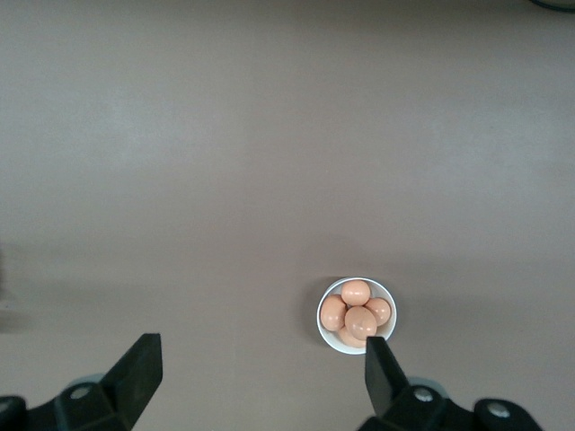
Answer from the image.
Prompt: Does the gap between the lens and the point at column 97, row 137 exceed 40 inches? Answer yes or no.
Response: No.

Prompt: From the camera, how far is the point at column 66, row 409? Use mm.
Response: The depth is 99 millimetres.

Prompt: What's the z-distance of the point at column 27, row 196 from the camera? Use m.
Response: That's 0.53 metres.

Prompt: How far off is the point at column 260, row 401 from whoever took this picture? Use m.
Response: Around 0.57 metres.

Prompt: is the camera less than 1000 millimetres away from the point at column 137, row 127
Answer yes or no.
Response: Yes.

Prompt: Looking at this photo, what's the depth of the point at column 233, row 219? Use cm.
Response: 54 centimetres or so.

